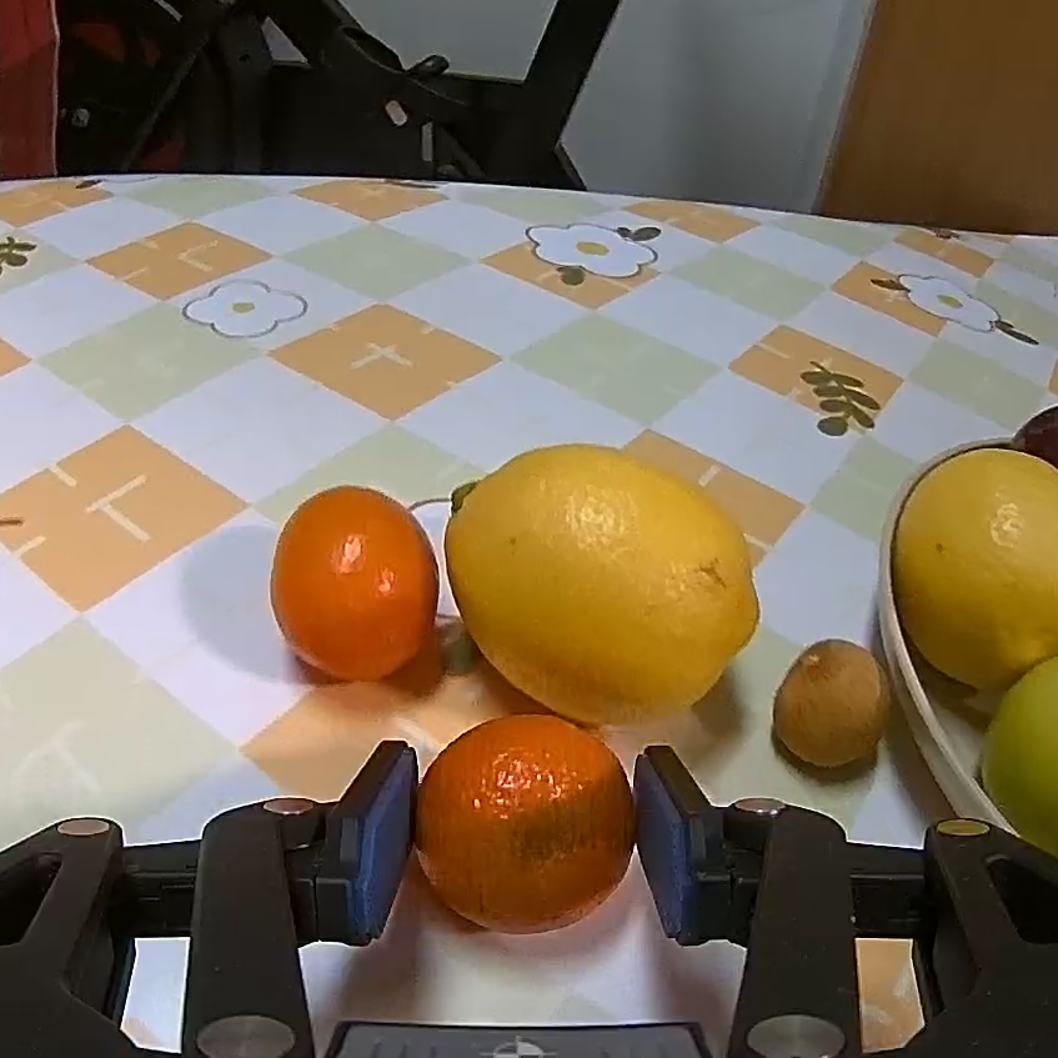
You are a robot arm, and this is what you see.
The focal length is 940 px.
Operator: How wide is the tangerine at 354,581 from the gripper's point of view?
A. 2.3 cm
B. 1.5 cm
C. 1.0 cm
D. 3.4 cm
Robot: D
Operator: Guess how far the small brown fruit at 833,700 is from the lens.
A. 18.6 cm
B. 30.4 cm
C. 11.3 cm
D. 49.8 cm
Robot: A
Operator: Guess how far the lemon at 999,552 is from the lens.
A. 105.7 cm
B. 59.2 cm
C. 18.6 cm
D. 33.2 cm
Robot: C
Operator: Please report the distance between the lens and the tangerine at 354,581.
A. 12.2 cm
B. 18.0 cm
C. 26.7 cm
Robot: B
